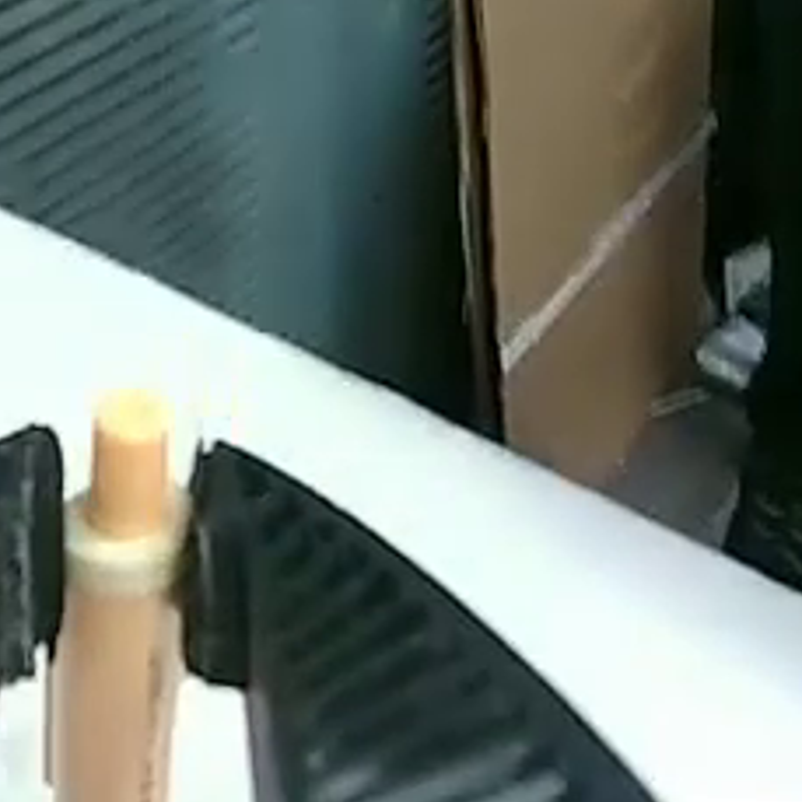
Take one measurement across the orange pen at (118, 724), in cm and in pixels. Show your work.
Physical size ≈ 1.1 cm
Opposite edges: (49, 723), (172, 726)
Size in the image = √((172 - 49)² + (726 - 723)²) = 123 px
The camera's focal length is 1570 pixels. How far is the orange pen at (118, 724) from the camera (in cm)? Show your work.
Depth = focal length · physical size / size in the image = 1570 · 1.1 / 123 = 14.0 cm
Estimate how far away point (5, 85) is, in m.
1.019
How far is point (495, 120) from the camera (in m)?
1.244
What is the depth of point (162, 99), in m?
1.146
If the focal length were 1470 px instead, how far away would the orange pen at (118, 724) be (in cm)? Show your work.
Depth = focal length · physical size / size in the image = 1470 · 1.1 / 123 = 13.1 cm
